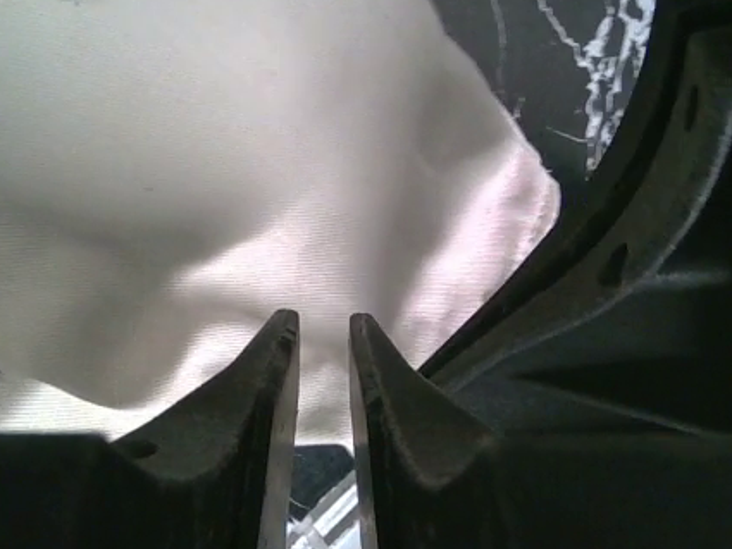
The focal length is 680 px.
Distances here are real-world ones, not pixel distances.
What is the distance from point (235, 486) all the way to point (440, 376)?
0.12 metres

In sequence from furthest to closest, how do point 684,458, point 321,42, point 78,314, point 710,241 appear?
point 321,42 > point 78,314 > point 710,241 > point 684,458

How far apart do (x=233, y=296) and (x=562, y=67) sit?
166 millimetres

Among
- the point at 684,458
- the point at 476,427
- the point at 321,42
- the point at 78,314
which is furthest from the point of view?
the point at 321,42

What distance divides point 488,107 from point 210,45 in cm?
10.2

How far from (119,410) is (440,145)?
12.0cm

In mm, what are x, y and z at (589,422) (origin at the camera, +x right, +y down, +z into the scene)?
(51, 34, 159)

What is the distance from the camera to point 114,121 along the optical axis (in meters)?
0.14

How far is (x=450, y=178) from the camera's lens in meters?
0.21

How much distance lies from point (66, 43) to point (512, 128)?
0.490ft

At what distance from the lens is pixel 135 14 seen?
0.14 meters

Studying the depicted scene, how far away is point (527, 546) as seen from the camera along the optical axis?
0.106 ft

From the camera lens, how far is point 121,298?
154mm

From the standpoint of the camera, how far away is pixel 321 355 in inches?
7.78

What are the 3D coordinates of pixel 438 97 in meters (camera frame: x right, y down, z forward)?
(0.022, -0.054, 0.206)

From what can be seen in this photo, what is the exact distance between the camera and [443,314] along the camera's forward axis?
0.733 feet

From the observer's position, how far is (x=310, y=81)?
174 mm

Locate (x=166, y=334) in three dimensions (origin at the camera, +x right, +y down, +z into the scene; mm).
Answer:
(-49, 15, 163)

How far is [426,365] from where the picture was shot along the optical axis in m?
0.18

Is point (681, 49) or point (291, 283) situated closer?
point (681, 49)

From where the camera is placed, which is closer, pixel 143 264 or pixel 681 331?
pixel 681 331

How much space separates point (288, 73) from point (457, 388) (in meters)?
0.09

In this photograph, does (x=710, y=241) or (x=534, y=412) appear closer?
(x=710, y=241)
